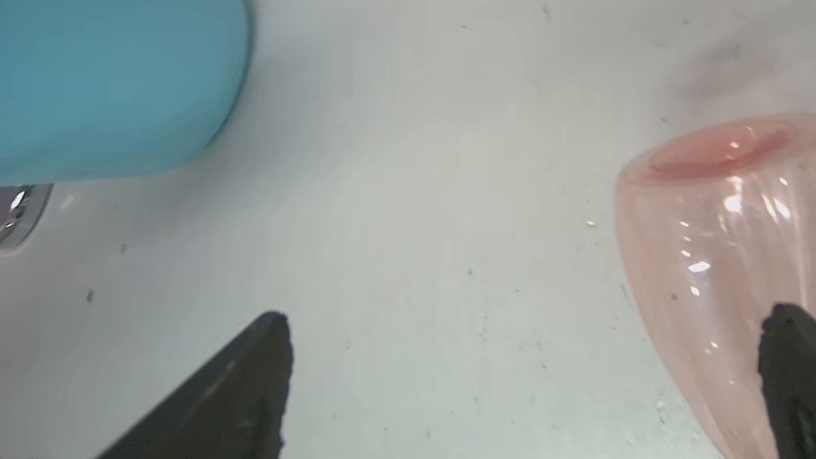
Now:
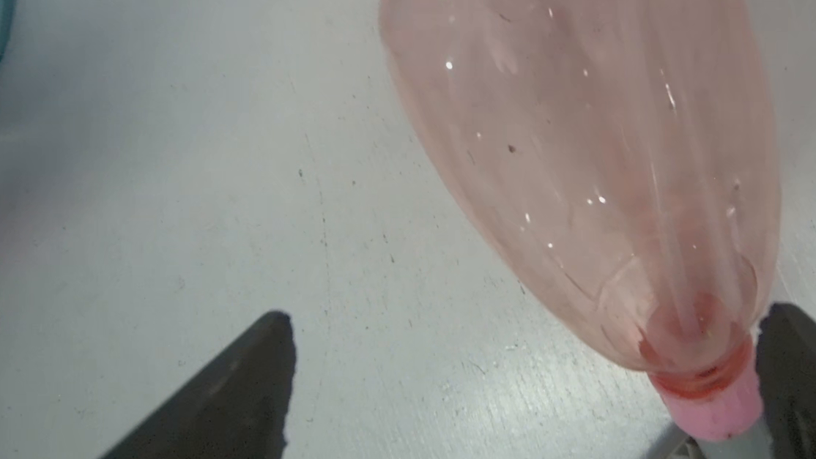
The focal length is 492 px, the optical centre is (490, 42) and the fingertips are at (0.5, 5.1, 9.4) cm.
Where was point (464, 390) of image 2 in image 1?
out of view
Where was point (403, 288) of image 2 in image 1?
[552, 395]
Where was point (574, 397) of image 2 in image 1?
out of view
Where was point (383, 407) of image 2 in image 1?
out of view
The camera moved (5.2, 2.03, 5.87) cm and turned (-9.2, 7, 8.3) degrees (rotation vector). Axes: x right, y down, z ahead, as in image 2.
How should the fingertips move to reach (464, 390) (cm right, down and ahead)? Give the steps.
In image 1: out of view, so can't triangulate
Depth ~ 18.3 cm
Right of the camera ~ -1.1 cm
Down from the camera ~ 12.1 cm
Offset = (right, down, depth) - fingertips = (-1.1, 12.1, 18.3) - (0.5, 5.1, 9.4) = (-1.6, 7.0, 8.9) cm
Between the fingers? no
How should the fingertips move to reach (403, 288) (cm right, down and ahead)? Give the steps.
In image 1: (552, 395)
Lens distortion: small
Corrected for the turn = (552, 395) rotated by (9.2, -7, -8.3) degrees = (528, 277)
Parallax in x = 528 - 403 = 125 px
Pixels from centre = 528 - 490 = 38 px
Depth = (focal length * move right - pixels from centre * move ahead) / parallax = (492 * 5.2 - 38 * 5.87) / 125 = (2558.4 - 223.06) / 125 = 2335.34 / 125 = 18.7 cm
Right of the camera ~ -3.3 cm
Down from the camera ~ 8.7 cm
Offset = (right, down, depth) - fingertips = (-3.3, 8.7, 18.7) - (0.5, 5.1, 9.4) = (-3.8, 3.6, 9.3) cm
Between the fingers? no
